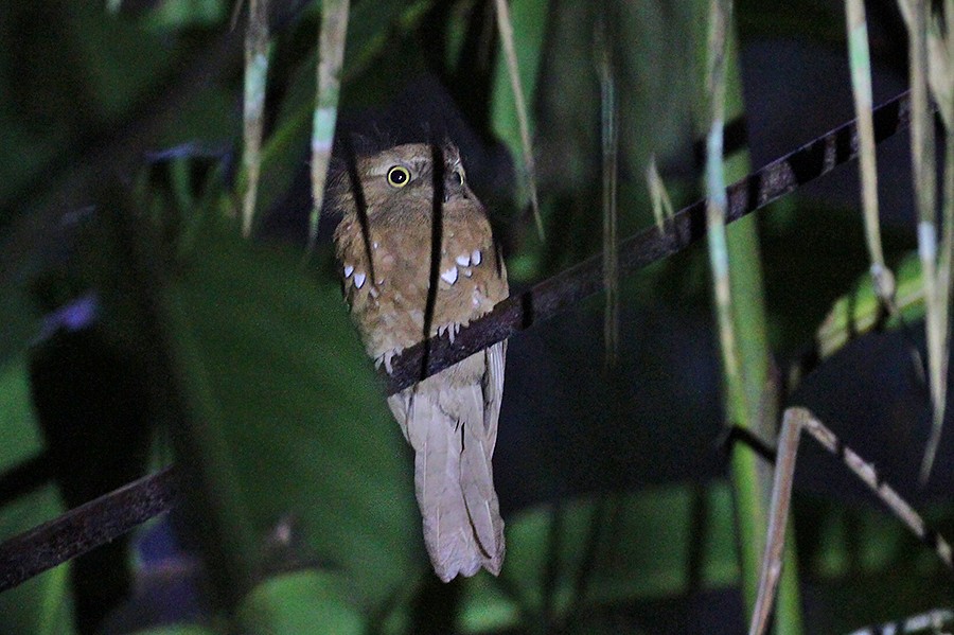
[request] Tell me the distance from the camera to the thin twig at [645, 249]. Use millimeters. Don't use digits.
[reply] Eight hundred thirteen millimetres
[request] Estimate the distance from the camera to the large green leaf at [303, 415]. Use millimeters. Don't use digits.
[reply] Seven hundred two millimetres
[request] What is the depth value of the spot at pixel [469, 96], in millimeters? Don't use digits.
[reply] One thousand one hundred seventy-five millimetres
[request] Is the spot at pixel [139, 462] located more distant from the camera compared to the spot at pixel [811, 158]?
[reply] Yes
[request] What's the depth of the spot at pixel [651, 129] in this frame, in millimeters? Don't use digits.
[reply] Nine hundred sixty millimetres
[request] Measure how far the large green leaf at [303, 415] and the thin twig at [645, 249] are from each other. Use millimeters. Don't use digits.
[reply] Two hundred twelve millimetres
[request] I want to know how far the spot at pixel [651, 129] is from the spot at pixel [469, 96]. Use millimeters. Don't use digits.
[reply] Two hundred forty-eight millimetres
